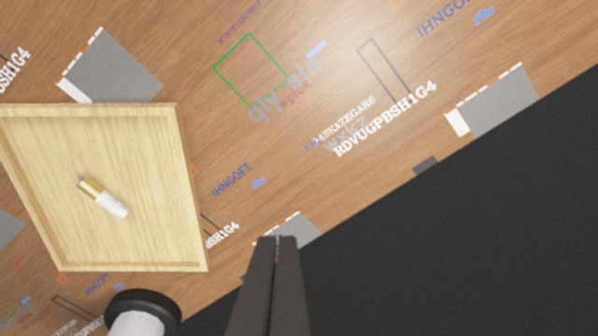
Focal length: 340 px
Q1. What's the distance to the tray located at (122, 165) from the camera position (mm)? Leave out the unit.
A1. 320

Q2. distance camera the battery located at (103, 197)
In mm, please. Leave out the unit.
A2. 324

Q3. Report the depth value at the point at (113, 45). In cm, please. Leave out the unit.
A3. 26.7

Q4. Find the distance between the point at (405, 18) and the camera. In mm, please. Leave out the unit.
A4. 255

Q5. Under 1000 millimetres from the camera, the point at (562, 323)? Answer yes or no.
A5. no

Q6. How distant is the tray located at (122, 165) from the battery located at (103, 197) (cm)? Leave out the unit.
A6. 3.7

